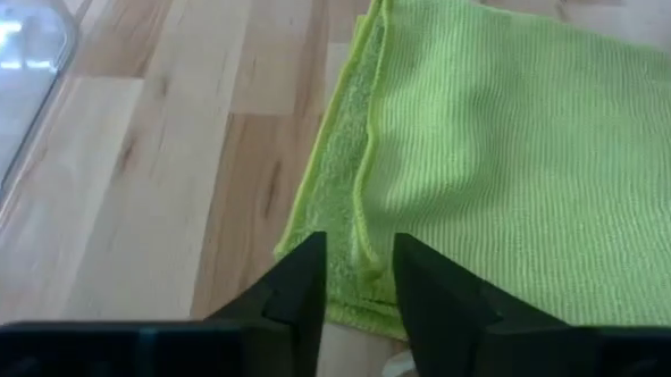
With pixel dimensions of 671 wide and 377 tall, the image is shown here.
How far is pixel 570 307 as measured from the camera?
0.131 meters

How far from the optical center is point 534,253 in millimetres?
139

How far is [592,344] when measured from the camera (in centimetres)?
3.6

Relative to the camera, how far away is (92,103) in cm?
17.1

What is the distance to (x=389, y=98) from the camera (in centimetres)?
16.7

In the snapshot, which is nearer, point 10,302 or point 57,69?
point 10,302

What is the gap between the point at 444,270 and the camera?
78mm

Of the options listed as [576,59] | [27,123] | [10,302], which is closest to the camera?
[10,302]

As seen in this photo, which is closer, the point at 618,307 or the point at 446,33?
the point at 618,307

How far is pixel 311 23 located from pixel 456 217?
133mm

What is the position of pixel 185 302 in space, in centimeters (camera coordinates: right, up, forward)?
(-5.4, -4.1, 13.1)

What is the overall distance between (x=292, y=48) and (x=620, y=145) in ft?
0.536

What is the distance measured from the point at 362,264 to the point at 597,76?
0.157 meters

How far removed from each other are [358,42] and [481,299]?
0.488 ft

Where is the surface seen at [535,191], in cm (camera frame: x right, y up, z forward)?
(8.2, -0.1, 15.2)

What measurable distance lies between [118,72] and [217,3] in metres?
0.067

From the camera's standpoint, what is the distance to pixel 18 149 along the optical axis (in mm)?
158

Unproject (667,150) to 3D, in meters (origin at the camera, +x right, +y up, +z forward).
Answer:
(0.150, 0.017, 0.166)

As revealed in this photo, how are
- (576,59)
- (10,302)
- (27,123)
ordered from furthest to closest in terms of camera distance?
(576,59), (27,123), (10,302)

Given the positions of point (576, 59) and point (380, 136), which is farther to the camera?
point (576, 59)

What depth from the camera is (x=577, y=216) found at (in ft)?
0.484

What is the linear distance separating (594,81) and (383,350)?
0.166 m

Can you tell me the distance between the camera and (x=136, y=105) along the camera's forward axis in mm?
171
